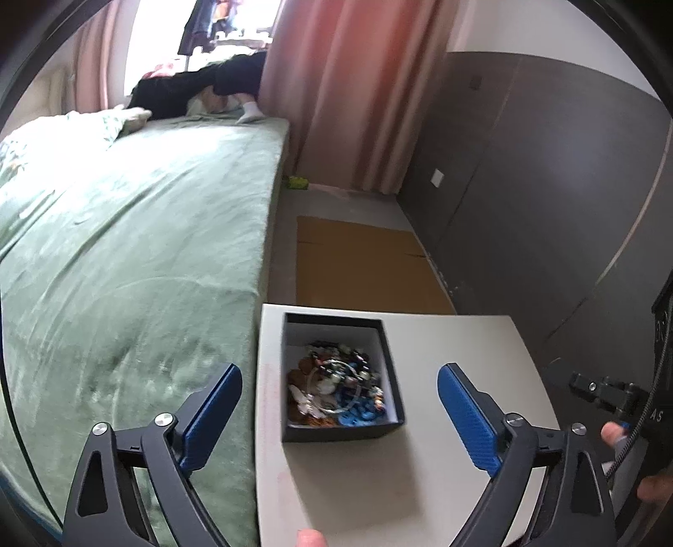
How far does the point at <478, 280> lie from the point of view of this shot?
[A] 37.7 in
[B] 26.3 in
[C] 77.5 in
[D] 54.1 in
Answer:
A
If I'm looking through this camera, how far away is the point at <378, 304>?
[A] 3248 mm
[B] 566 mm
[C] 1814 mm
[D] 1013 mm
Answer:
D
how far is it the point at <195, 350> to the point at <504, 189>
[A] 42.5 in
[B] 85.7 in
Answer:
A
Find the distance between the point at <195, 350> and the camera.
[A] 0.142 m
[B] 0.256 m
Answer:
B
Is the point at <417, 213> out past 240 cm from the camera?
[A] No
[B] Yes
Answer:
A
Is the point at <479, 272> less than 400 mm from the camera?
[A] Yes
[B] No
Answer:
B
